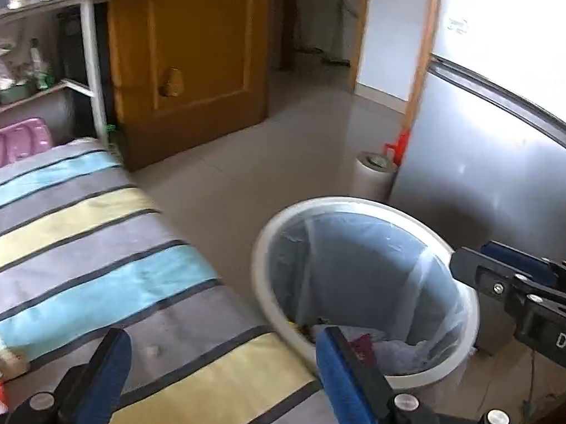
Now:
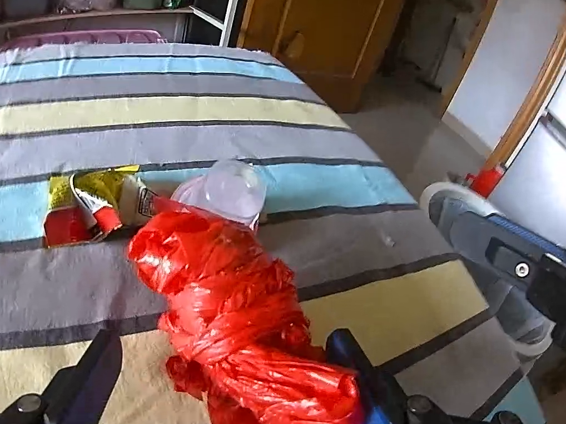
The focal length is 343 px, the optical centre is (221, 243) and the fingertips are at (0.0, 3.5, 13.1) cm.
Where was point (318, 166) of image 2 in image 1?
[87, 284]
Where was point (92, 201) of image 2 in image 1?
out of view
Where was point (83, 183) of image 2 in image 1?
out of view
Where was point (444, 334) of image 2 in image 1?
out of view
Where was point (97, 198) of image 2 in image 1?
out of view
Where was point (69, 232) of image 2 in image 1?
out of view
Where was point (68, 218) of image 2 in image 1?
out of view
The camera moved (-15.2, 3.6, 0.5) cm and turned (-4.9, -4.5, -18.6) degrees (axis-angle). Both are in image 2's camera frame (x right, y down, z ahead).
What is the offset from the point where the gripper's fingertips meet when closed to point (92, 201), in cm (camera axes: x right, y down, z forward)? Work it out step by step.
In image 1: out of view, so can't triangulate
Depth by eye ≈ 14.4 cm
Right of the camera ≈ -5.7 cm
Down from the camera ≈ -1.9 cm
From the fingertips = (right, down, depth) - fingertips = (-5.7, -1.9, 14.4) - (0.0, 3.5, 13.1) = (-5.7, -5.4, 1.3) cm
Between the fingers? no
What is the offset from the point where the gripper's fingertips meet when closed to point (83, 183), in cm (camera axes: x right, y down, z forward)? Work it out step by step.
In image 1: out of view, so can't triangulate
Depth by eye ≈ 15.0 cm
Right of the camera ≈ -6.5 cm
Down from the camera ≈ -2.8 cm
From the fingertips = (right, down, depth) - fingertips = (-6.5, -2.8, 15.0) - (0.0, 3.5, 13.1) = (-6.5, -6.3, 1.9) cm
Between the fingers? no
